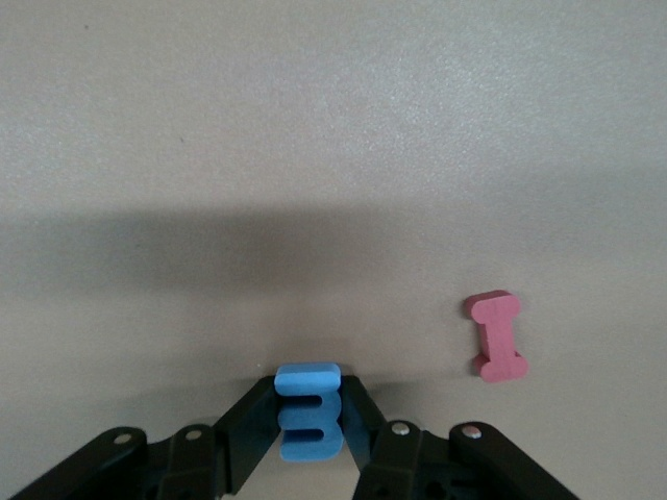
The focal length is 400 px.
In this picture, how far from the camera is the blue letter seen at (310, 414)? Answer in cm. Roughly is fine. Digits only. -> 14
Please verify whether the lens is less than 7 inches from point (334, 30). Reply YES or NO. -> YES
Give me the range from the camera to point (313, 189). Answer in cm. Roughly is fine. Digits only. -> 14
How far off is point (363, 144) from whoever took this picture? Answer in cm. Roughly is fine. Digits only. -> 14
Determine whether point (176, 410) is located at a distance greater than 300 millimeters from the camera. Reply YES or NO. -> NO
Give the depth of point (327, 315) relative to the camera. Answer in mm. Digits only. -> 147
